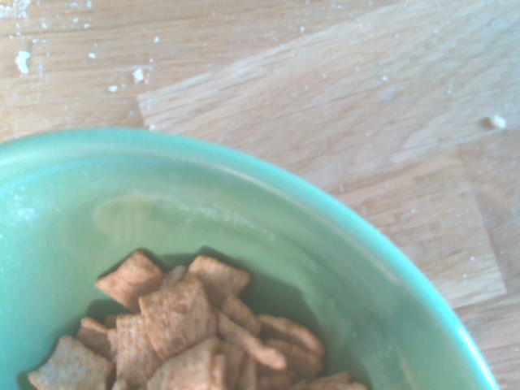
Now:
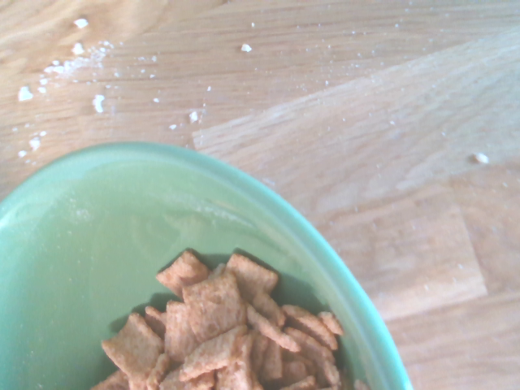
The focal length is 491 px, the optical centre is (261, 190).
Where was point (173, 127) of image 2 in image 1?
[113, 88]
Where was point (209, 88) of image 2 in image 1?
[156, 39]
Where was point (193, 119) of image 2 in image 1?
[138, 78]
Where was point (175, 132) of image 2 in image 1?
[116, 96]
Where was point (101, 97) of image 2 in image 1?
[27, 54]
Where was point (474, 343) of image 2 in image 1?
[489, 354]
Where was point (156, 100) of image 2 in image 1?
[92, 55]
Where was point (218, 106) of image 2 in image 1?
[168, 61]
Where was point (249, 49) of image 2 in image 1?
out of view
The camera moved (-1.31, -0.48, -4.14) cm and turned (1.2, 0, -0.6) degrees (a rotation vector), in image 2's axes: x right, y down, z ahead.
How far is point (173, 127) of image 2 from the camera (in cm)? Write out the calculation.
In image 1: (113, 88)
Lens distortion: small
Corrected for the turn = (113, 88) rotated by (-1.2, 0, 0.6) degrees = (115, 97)
Shift in x = 115 - 173 = -58 px
Pixels from centre = 115 - 261 = -146 px
Depth = (focal length · move right - pixels from centre · move ahead) / shift = (491 · (-1.31) - (-146) · (-4.14)) / (-58) = (-643.21 - 604.44) / (-58) = -1247.65 / (-58) = 21.5 cm
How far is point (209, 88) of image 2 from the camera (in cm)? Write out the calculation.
In image 1: (156, 39)
Lens distortion: small
Corrected for the turn = (156, 39) rotated by (-1.2, 0, 0.6) degrees = (158, 49)
Shift in x = 158 - 209 = -51 px
Pixels from centre = 158 - 261 = -103 px
Depth = (focal length · move right - pixels from centre · move ahead) / shift = (491 · (-1.31) - (-103) · (-4.14)) / (-51) = (-643.21 - 426.42) / (-51) = -1069.63 / (-51) = 21.0 cm
